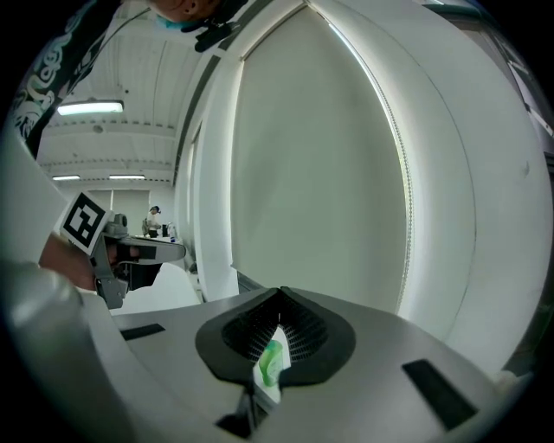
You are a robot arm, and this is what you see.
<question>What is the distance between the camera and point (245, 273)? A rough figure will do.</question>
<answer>Approximately 26 in</answer>
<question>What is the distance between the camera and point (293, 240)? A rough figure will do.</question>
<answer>Approximately 16 in</answer>
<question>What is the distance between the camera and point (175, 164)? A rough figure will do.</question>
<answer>Approximately 127 in</answer>
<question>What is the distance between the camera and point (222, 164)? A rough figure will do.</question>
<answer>Approximately 30 in</answer>
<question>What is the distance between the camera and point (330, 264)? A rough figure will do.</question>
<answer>Approximately 13 in</answer>
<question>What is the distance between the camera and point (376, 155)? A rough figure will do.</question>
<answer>Approximately 9 in</answer>
